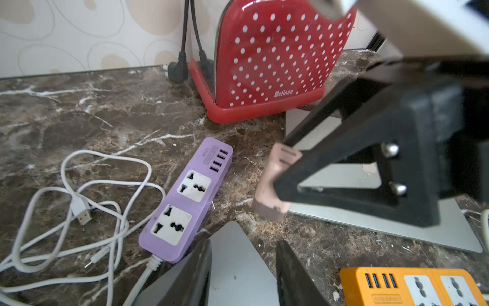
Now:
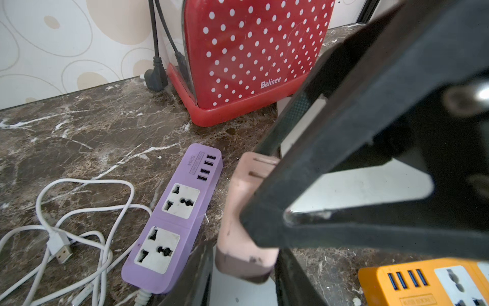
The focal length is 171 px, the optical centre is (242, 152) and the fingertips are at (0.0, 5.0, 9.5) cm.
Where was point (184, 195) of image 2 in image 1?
[197, 181]
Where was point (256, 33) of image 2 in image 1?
[279, 49]
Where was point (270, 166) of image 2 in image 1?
[294, 156]
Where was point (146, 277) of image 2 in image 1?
[160, 246]
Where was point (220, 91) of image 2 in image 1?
[239, 94]
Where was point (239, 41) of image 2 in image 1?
[263, 53]
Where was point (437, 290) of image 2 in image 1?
[404, 292]
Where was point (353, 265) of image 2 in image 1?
[336, 264]
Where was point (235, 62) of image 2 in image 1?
[257, 71]
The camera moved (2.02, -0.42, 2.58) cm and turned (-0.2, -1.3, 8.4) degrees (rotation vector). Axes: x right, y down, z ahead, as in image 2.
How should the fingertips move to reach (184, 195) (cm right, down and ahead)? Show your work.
In image 1: (197, 181)
Lens distortion: small
Corrected for the turn = (197, 181) rotated by (0.2, 1.3, -8.4) degrees = (206, 186)
Disparity in x = 206 - 184 = 22 px
Pixels from centre = 206 - 242 = -36 px
Depth = (focal length · move right - pixels from centre · move ahead) / disparity = (171 · 2.02 - (-36) · 2.58) / 22 = (345.42 - (-92.88)) / 22 = 438.3 / 22 = 19.9 cm
Right of the camera ≈ -6.7 cm
Down from the camera ≈ 4.6 cm
From the fingertips = (right, down, depth) - fingertips = (-6.7, 4.6, 19.9) - (0.0, 5.0, 9.5) = (-6.7, -0.4, 10.4) cm
Would closing now pinch that exact spot? no
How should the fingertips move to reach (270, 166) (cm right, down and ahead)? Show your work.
In image 1: (294, 156)
Lens distortion: small
Corrected for the turn = (294, 156) rotated by (0.2, 1.3, -8.4) degrees = (298, 147)
Disparity in x = 298 - 270 = 28 px
Pixels from centre = 298 - 242 = 56 px
Depth = (focal length · move right - pixels from centre · move ahead) / disparity = (171 · 2.02 - 56 · 2.58) / 28 = (345.42 - 144.48) / 28 = 200.94 / 28 = 7.2 cm
Right of the camera = (x - centre x) · depth / focal length = (270 - 242) · 7.2 / 171 = 1.2 cm
Down from the camera = (y - centre y) · depth / focal length = (166 - 152) · 7.2 / 171 = 0.6 cm
From the fingertips = (right, down, depth) - fingertips = (1.2, 0.6, 7.2) - (0.0, 5.0, 9.5) = (1.2, -4.4, -2.3) cm
Would closing now pinch that exact spot? no
